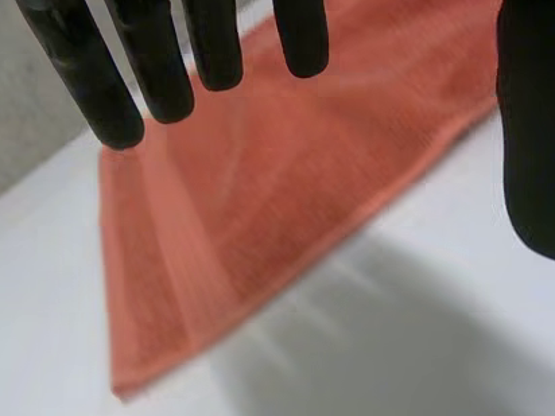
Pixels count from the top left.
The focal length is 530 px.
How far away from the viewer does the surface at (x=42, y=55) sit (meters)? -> Roughly 0.660m
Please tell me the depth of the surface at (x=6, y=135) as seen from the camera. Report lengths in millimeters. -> Roughly 673mm
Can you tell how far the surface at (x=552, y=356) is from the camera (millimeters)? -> Roughly 176mm
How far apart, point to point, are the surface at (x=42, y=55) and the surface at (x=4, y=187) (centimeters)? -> Roughly 17.5cm
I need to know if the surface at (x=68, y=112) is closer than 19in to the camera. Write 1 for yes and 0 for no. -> 0
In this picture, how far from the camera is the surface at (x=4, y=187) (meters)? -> Roughly 0.689m
